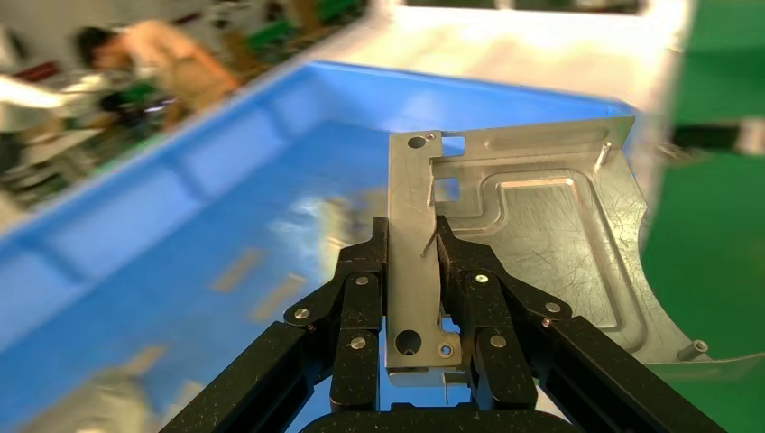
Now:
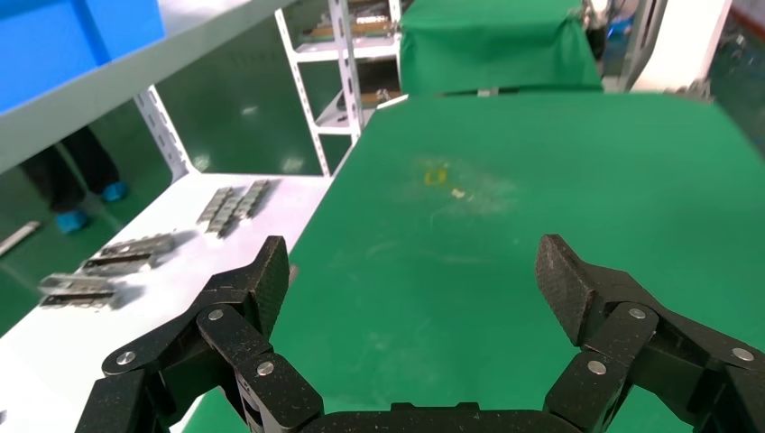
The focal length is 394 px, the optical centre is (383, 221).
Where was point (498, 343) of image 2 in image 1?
out of view
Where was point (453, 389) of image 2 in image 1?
out of view
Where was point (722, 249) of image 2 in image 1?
out of view
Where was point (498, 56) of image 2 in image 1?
out of view
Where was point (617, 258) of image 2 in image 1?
out of view
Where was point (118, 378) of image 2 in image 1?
on the gripper
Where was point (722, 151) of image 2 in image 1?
out of view
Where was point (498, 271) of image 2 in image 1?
out of view
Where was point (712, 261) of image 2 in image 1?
out of view
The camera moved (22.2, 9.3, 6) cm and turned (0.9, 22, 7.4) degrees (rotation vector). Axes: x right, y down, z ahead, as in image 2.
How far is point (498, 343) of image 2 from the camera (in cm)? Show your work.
Same point in image 1: out of view, so can't triangulate
Depth by eye ≈ 38.0 cm
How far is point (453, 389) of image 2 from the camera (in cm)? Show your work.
Same point in image 1: out of view, so can't triangulate
Depth by eye ≈ 34.8 cm
